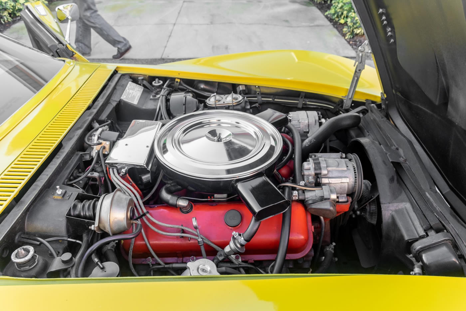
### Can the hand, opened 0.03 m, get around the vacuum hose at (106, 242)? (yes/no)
Yes

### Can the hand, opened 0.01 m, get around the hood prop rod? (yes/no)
No

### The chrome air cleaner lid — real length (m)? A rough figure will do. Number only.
0.4

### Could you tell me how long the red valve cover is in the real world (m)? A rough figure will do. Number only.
0.6

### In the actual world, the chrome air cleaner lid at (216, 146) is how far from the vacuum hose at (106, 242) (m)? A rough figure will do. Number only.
0.4

